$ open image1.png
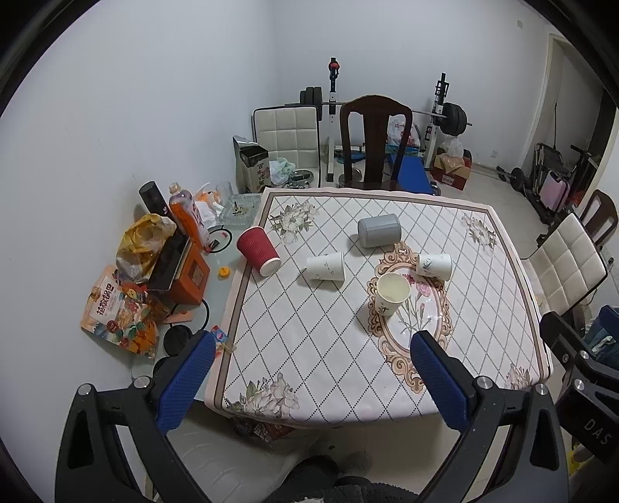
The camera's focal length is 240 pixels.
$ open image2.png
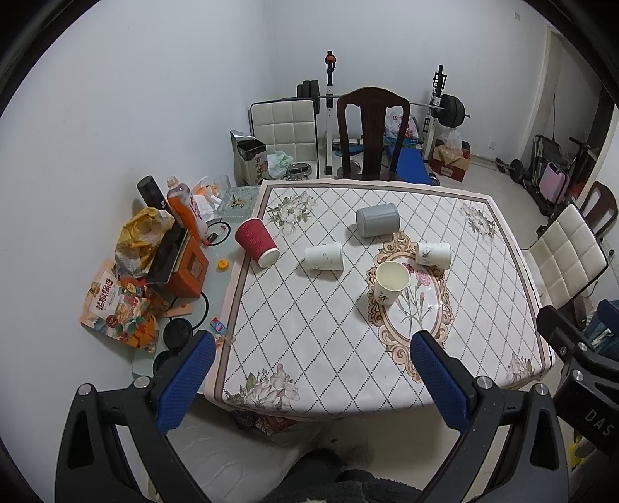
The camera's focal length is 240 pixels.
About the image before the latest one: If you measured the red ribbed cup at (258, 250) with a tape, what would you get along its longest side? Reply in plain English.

It's 12.8 centimeters long.

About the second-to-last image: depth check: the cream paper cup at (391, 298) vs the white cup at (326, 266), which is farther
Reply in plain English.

The white cup is the farther one.

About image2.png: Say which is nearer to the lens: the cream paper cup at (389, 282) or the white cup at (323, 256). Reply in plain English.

That would be the cream paper cup.

